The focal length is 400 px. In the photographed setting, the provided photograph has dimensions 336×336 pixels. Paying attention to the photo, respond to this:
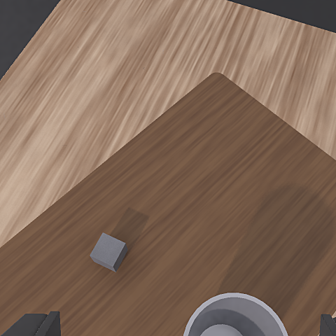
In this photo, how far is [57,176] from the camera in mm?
407

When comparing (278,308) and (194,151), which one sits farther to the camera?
(194,151)

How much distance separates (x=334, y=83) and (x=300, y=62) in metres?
0.047

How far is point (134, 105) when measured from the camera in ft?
1.463

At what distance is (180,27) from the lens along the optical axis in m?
0.499

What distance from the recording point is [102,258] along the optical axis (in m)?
0.347

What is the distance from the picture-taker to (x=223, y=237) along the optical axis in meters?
0.378

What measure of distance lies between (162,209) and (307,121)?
19.1cm

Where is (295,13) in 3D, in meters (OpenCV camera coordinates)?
(0.439, -0.531, 1.347)

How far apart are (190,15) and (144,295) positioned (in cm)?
34.8

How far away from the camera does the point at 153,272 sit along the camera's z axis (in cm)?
36.4

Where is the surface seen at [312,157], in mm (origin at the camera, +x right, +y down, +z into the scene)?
(153, -11, 417)

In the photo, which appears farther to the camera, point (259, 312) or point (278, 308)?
point (278, 308)

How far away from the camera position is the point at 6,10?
4.395 feet

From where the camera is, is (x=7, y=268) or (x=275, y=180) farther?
(x=275, y=180)

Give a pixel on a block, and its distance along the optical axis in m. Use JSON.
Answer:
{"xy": [109, 252], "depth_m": 0.349}

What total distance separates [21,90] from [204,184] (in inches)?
9.13

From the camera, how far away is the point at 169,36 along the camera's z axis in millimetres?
492
